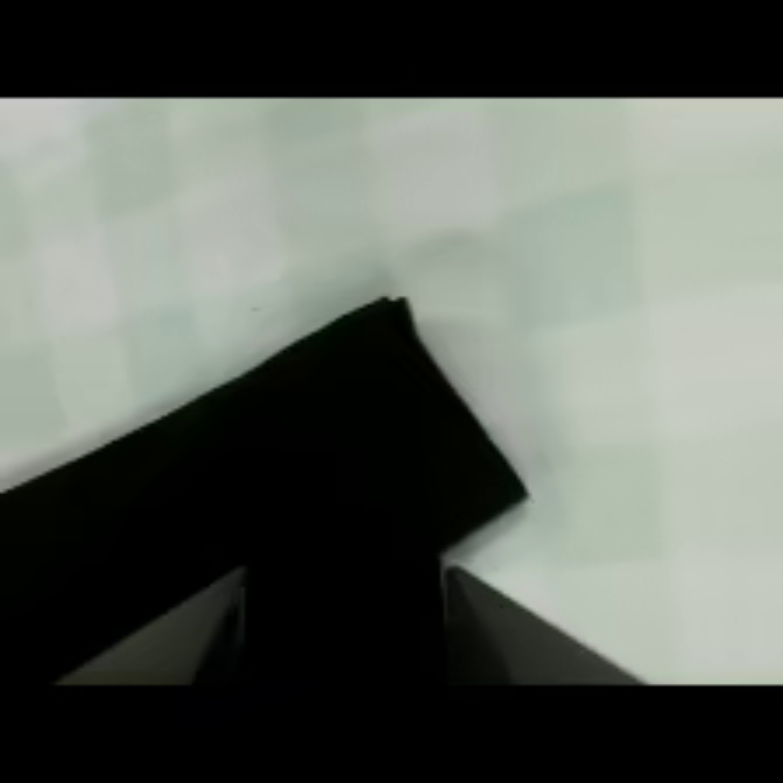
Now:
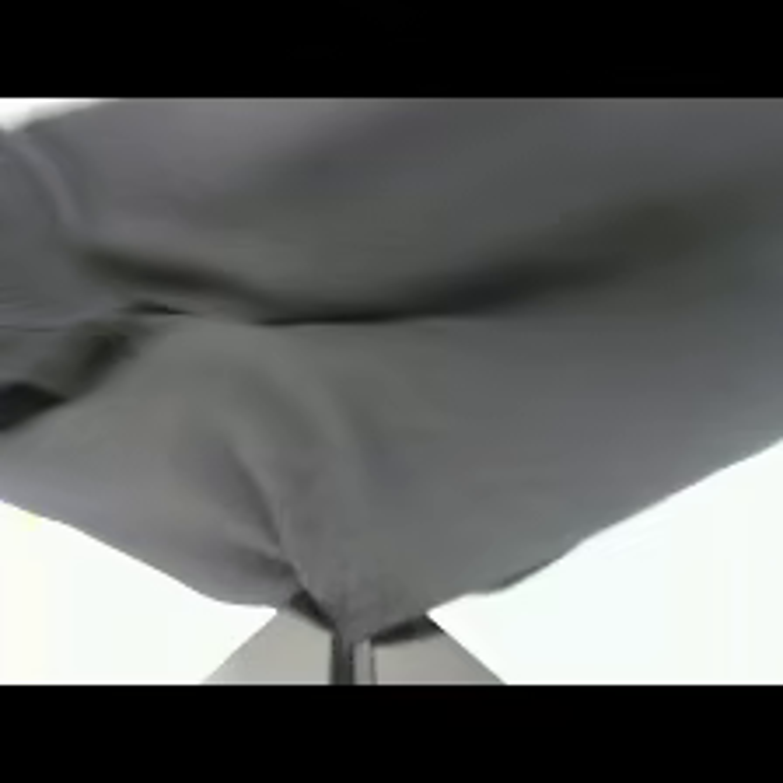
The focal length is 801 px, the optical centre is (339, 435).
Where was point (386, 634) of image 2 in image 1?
on the gripper
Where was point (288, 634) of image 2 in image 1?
on the gripper
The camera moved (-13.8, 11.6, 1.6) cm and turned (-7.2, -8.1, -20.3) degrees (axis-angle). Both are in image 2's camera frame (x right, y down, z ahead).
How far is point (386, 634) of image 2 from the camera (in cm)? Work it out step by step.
In image 1: it moves with the camera, so can't triangulate
Depth ≈ 15.7 cm
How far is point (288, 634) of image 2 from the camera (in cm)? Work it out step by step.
In image 1: it moves with the camera, so can't triangulate
Depth ≈ 15.1 cm
